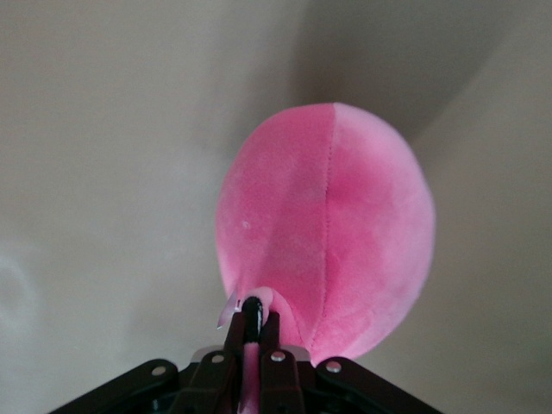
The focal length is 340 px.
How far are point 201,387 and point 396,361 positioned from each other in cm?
63.8

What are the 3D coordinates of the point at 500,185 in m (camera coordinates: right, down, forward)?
(0.259, -0.027, 0.385)

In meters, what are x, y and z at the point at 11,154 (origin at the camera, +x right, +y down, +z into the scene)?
(-0.323, -0.065, 0.401)

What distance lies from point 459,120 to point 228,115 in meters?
0.24

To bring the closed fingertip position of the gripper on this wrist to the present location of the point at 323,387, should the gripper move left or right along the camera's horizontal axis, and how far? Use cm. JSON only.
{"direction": "right", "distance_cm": 2.5}

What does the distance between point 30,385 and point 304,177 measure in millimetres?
970

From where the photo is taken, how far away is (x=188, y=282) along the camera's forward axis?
526 mm

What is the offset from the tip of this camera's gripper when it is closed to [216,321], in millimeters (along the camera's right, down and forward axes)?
(-98, 139, 422)

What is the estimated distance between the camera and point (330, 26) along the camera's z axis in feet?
0.98

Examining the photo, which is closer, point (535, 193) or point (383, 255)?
point (383, 255)

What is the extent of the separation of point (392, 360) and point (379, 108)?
0.50m

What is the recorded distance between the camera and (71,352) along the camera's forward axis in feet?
2.24

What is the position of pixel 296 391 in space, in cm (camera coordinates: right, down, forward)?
(0.5, 5.1, 9.3)

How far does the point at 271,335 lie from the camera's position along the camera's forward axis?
0.447 ft

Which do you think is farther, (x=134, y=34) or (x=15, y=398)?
(x=15, y=398)

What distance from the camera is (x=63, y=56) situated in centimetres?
32.8

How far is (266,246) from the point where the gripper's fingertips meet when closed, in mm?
43

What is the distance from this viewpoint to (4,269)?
533 millimetres

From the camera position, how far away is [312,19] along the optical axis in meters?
0.29

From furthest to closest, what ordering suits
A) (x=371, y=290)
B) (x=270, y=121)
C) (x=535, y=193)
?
(x=535, y=193) > (x=270, y=121) > (x=371, y=290)

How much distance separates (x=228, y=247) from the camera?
19.1 cm

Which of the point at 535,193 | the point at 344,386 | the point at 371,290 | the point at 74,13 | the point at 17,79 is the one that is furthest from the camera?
the point at 535,193

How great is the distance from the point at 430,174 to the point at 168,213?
0.33 meters

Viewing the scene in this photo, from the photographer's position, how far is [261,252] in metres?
0.18

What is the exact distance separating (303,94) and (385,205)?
201 mm

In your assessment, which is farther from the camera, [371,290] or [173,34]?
[173,34]

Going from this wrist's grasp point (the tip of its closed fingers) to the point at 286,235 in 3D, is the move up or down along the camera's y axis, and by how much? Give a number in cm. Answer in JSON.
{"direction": "up", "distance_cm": 4.6}
